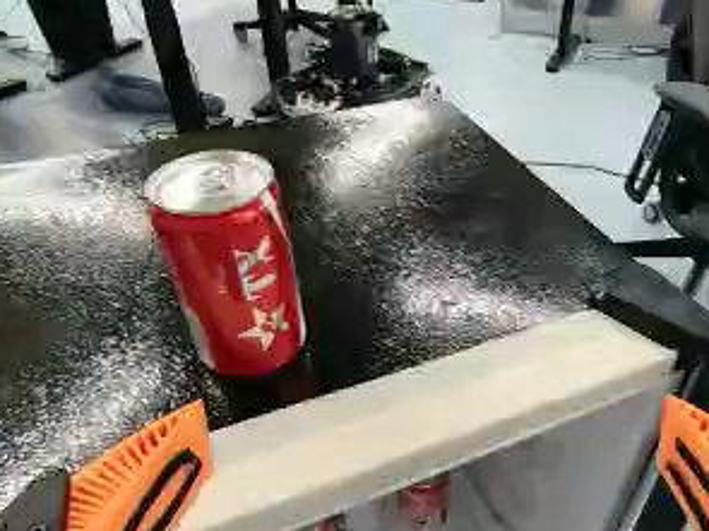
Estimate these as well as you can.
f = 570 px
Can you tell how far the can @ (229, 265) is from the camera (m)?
0.261 metres.
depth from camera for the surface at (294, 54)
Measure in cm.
I'd say 295.8 centimetres.
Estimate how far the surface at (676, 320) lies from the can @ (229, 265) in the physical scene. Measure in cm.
About 23.6 centimetres.
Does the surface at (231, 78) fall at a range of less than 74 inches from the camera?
no
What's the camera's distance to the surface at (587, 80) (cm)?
Depth: 279.6 centimetres.
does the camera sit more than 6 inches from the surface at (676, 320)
yes
